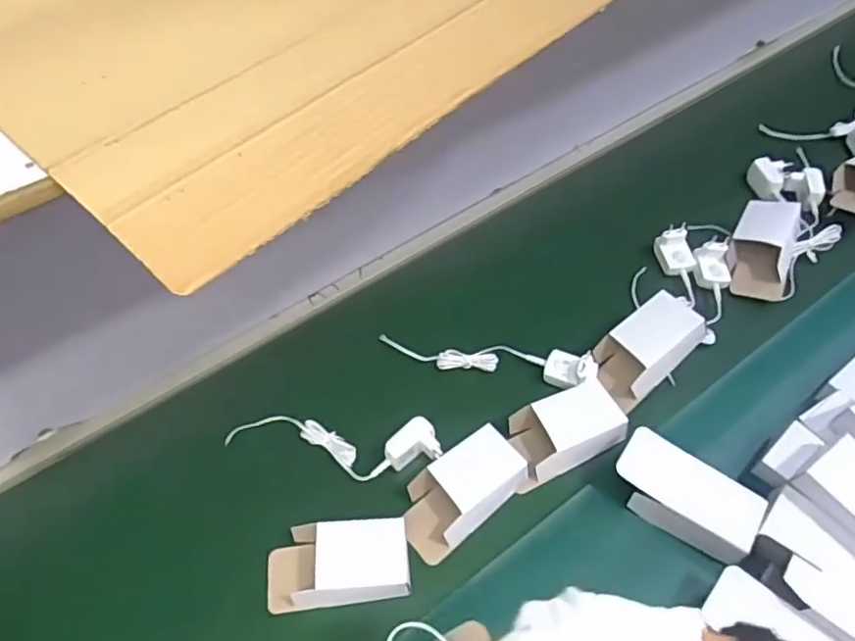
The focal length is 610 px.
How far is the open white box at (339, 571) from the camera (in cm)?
62.1
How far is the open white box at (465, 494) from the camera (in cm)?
66.0
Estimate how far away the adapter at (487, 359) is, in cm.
76.5
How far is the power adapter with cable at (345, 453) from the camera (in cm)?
70.2
